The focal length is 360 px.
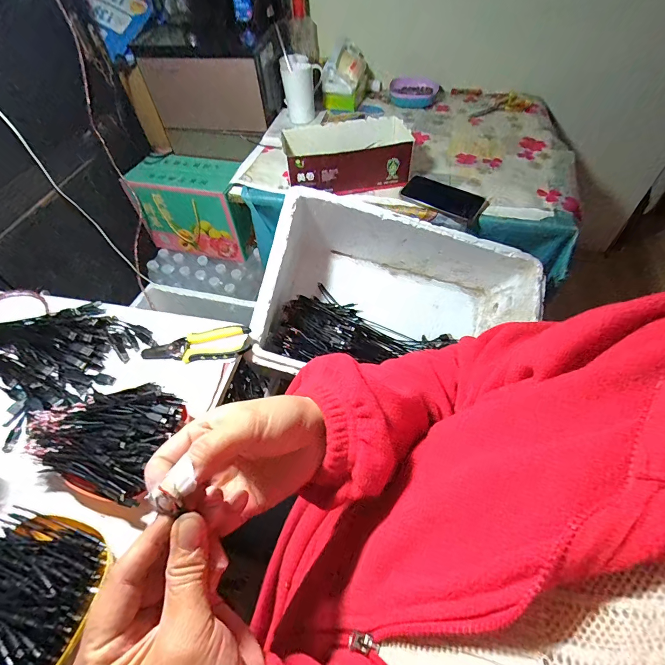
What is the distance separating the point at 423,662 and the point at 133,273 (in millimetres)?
1105

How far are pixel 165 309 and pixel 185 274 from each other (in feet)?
0.429

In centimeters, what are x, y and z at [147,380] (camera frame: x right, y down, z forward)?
(-27.9, 7.3, 53.9)

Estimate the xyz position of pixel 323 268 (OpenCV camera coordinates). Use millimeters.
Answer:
(-22, -153, 852)

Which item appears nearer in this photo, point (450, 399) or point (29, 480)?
point (450, 399)

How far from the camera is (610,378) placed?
210mm

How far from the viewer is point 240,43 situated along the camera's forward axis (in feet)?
3.062

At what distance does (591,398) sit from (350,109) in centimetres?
100.5

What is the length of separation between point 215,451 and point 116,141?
1.053 metres

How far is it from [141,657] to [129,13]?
133.1 centimetres

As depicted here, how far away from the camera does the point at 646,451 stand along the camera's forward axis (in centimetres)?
16.7

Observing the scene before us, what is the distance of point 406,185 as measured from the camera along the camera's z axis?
759 mm

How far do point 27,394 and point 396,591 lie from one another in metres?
0.575

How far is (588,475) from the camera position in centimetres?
18.6

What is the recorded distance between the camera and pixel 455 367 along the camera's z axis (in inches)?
13.77

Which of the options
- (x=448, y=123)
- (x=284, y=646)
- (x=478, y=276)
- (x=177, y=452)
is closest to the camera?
(x=177, y=452)

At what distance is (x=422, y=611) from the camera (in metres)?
0.199

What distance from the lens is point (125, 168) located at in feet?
3.215

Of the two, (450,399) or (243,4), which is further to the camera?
(243,4)

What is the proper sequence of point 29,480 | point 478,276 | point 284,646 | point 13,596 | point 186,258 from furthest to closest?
point 186,258, point 478,276, point 29,480, point 13,596, point 284,646

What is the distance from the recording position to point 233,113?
0.895 meters

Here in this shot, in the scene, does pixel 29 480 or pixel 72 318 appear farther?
pixel 72 318

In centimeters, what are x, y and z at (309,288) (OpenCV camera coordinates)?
(-5.6, -10.5, 85.7)
